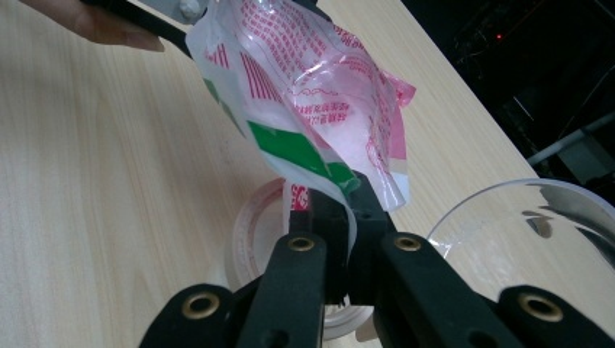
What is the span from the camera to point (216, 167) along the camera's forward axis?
10.13 inches

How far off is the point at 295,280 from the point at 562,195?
0.114 metres

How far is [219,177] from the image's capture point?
10.00 inches

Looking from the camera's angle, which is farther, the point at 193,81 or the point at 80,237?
the point at 193,81

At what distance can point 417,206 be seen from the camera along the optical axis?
1.082 feet

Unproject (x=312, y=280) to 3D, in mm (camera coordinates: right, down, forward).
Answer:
(1, 21, 60)

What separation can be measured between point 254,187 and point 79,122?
5.40 inches

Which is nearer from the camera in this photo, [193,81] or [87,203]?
[87,203]

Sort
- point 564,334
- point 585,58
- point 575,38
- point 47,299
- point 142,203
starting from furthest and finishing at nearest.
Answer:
point 585,58 > point 575,38 > point 142,203 > point 47,299 > point 564,334

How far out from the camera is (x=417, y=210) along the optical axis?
0.326m

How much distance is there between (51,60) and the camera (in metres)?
0.246

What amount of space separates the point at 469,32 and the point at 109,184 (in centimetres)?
186.8

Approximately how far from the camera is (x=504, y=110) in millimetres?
1933

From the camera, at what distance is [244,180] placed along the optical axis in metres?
0.262

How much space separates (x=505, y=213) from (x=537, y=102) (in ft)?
6.958

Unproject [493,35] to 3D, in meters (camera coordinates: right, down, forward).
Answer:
(1.049, -0.776, 1.755)

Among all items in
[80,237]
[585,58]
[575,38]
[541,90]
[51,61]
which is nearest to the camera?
[80,237]

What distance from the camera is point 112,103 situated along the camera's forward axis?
9.76 inches

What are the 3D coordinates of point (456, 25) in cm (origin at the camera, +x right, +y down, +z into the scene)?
(69.2, -68.8, 145.2)

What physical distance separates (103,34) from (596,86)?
1921 mm

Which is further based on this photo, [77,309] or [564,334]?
[77,309]

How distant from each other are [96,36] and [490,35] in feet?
6.852

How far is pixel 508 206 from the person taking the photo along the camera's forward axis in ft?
0.457
